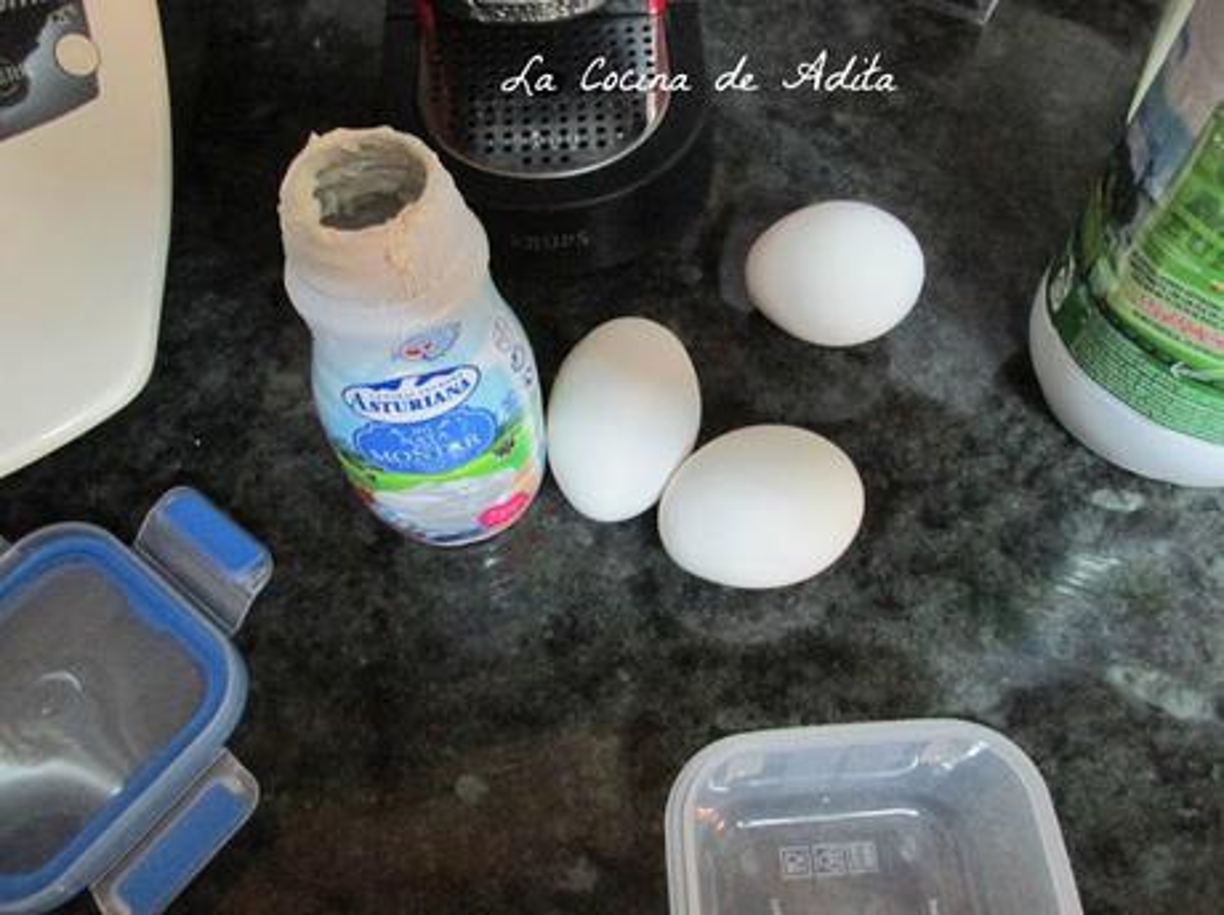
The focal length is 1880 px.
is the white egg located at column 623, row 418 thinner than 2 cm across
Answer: No.
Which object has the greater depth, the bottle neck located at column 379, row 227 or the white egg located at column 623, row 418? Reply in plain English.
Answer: The white egg, I'd say.
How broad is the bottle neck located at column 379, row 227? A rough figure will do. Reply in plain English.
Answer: About 5 cm.
